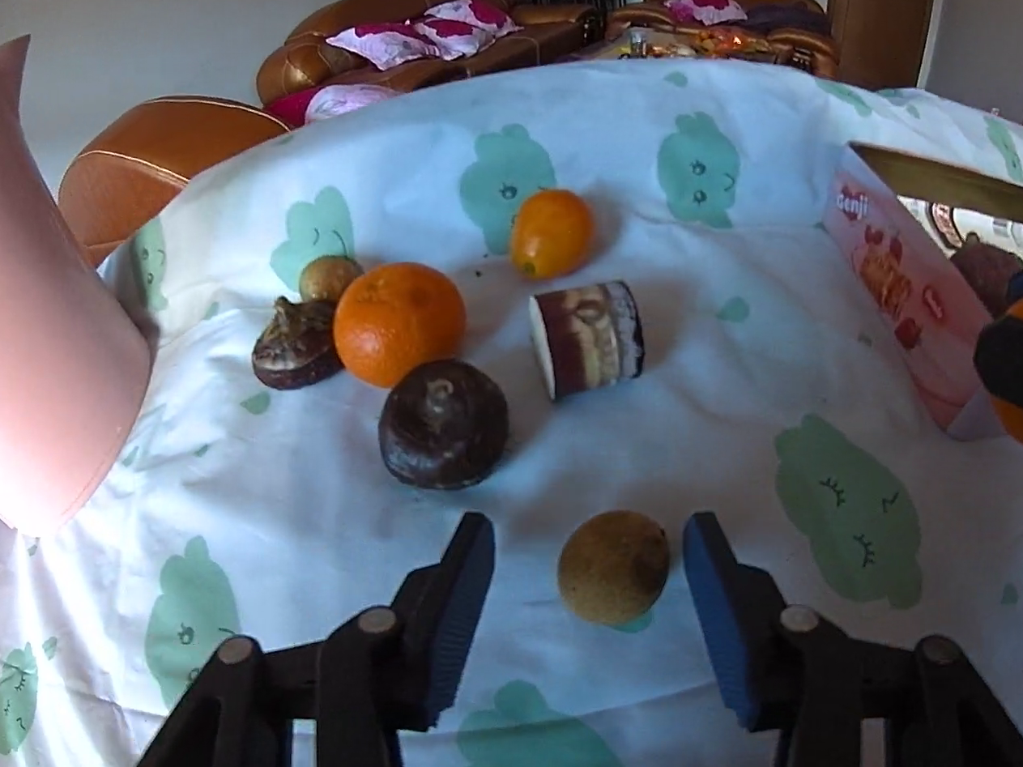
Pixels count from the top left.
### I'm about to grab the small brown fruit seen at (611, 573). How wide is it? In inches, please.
1.0 inches

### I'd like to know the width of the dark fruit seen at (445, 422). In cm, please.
3.8 centimeters

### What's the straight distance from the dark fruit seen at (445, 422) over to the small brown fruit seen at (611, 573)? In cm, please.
6.1 centimeters

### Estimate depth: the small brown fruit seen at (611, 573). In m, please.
0.106 meters

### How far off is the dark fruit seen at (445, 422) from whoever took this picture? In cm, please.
13.2 centimeters

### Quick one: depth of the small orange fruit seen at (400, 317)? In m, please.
0.147 meters

